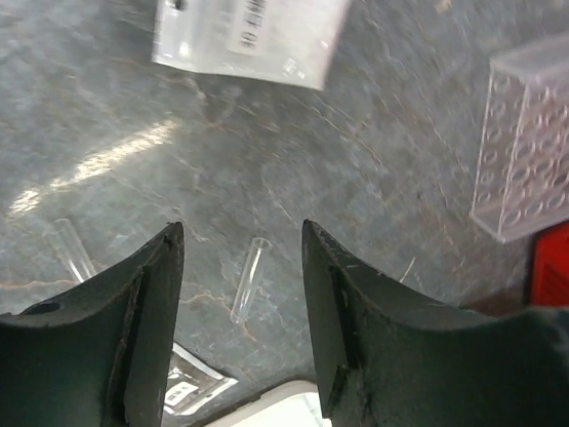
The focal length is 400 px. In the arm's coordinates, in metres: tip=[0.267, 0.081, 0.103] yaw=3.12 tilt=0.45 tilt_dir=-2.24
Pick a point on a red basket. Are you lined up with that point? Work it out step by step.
Red basket: at (552, 247)
Going straight down, the gripper lands at: (196, 138)
Offset right in the image: about 0.302 m
Offset up in the image: about -0.132 m
Image right, in the arm's axes = (cos(yaw), sin(yaw)) = (cos(3.12), sin(3.12)) = (-1.000, 0.022)
Image up, in the arm's axes = (-sin(yaw), cos(yaw)) = (-0.022, -1.000)
Move = offset right * image right + offset up * image up = 0.302 * (-1.000, 0.022) + (-0.132) * (-0.022, -1.000) = (-0.299, 0.139) m
New position = tip + move = (0.267, 0.081) + (-0.299, 0.139) = (-0.032, 0.220) m
Length of the move = sqrt((-0.299)^2 + 0.139^2) = 0.330 m
Lined up (within 0.02 m)? 0.330 >= 0.02, so no
